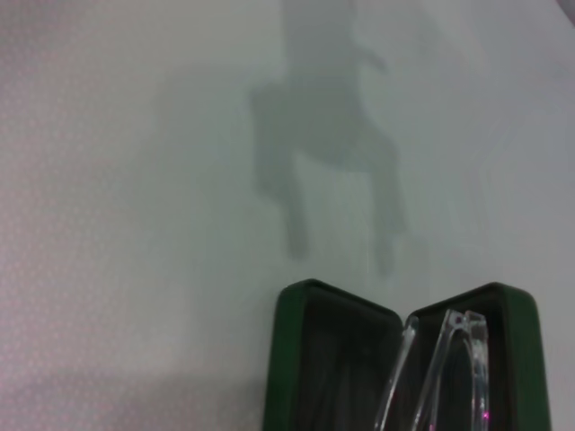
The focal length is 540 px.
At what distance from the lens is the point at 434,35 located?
399 millimetres

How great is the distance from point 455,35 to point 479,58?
3.3cm

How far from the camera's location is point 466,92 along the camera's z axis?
0.406m

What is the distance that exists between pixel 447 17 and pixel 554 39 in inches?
8.44

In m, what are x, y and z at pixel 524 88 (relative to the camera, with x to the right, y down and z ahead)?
(0.202, -0.113, 0.481)

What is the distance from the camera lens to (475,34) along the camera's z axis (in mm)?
448

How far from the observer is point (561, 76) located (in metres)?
0.551

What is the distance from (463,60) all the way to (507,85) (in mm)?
64

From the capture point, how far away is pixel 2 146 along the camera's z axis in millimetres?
177

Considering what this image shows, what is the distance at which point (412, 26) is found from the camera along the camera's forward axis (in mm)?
381

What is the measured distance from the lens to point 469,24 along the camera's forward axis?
446 millimetres

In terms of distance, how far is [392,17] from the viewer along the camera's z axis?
36.4 centimetres

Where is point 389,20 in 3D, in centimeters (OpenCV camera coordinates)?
(6.3, -13.0, 36.0)

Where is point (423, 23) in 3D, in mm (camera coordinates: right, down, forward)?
(93, -139, 393)

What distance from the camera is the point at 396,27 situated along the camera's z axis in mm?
364
